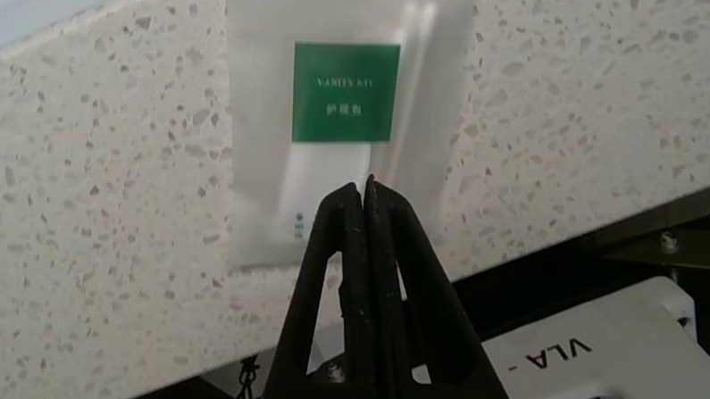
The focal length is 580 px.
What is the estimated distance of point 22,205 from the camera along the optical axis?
0.17 metres

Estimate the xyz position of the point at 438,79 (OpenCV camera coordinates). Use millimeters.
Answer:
(24, -35, 174)

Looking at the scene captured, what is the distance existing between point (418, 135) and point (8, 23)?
0.638 feet

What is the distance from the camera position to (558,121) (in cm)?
18.9

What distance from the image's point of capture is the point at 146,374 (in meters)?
0.21

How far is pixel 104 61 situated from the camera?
6.20 inches

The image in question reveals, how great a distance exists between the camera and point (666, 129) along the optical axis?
0.646 feet

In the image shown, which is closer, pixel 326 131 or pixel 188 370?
pixel 326 131

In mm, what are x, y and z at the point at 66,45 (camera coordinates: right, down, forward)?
(-78, -41, 154)

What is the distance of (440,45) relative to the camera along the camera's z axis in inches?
6.68

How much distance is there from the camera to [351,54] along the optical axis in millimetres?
164

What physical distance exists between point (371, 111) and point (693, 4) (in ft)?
0.33

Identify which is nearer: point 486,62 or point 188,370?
point 486,62

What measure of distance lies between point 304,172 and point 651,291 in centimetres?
24.8

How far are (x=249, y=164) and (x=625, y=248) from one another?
27.8 cm

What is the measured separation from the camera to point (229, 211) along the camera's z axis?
0.18m
